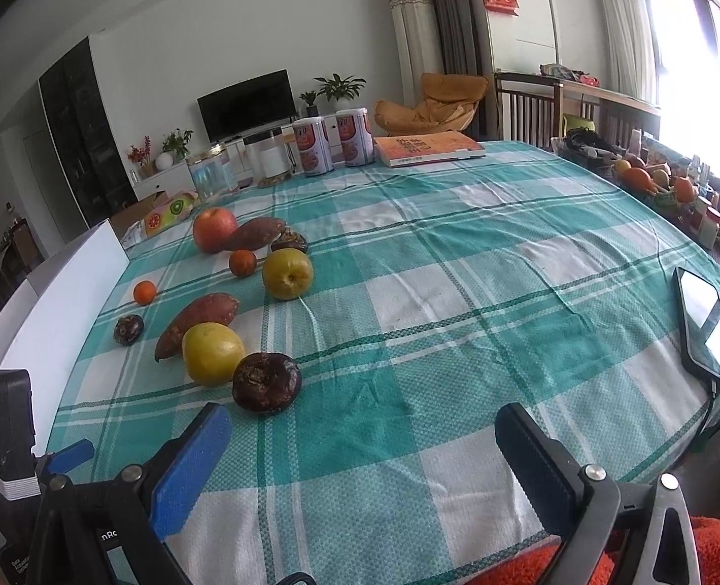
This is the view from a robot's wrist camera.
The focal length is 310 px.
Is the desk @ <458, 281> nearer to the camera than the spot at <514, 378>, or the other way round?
The spot at <514, 378>
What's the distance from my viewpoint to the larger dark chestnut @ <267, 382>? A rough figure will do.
194 mm
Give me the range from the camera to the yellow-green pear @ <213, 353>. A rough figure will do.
208 mm
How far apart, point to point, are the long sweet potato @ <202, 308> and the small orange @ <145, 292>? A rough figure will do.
171 mm
